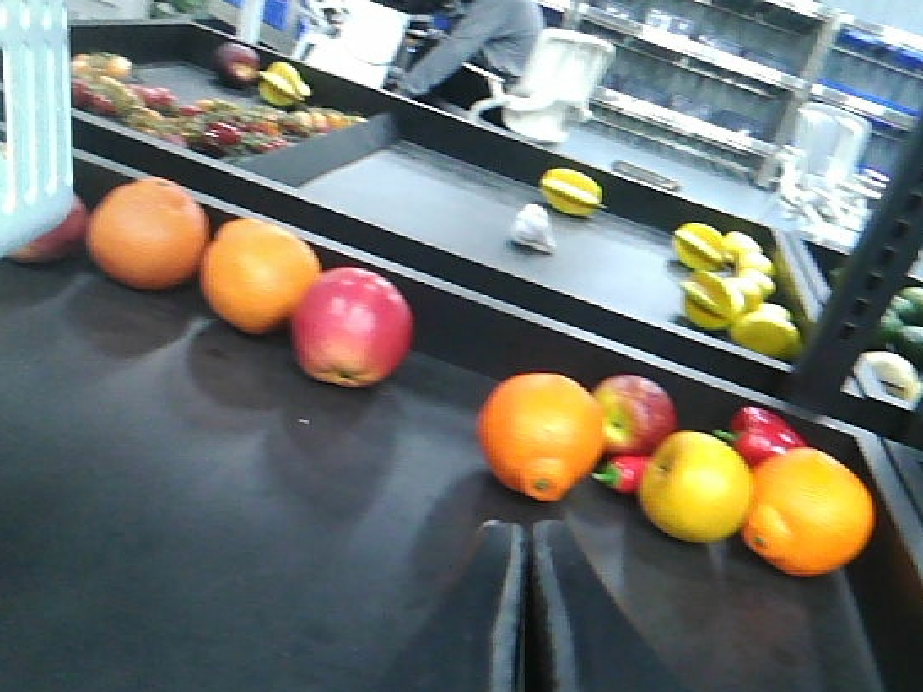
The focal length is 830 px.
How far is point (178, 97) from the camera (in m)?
1.359
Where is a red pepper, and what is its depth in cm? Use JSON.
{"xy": [625, 470], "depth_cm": 67.8}
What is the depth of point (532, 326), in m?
0.781
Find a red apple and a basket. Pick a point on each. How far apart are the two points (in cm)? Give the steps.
Red apple: pixel (351, 326), depth ≈ 66.0 cm
Basket: pixel (29, 27), depth ≈ 42.3 cm
Offset in the image plane ≈ 17.6 cm
Depth offset = 66.0 - 42.3 = 23.7 cm
Total distance = √(offset in the image plane² + depth offset²) = √(17.6² + 23.7²) = 29.5 cm
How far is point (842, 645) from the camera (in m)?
0.599
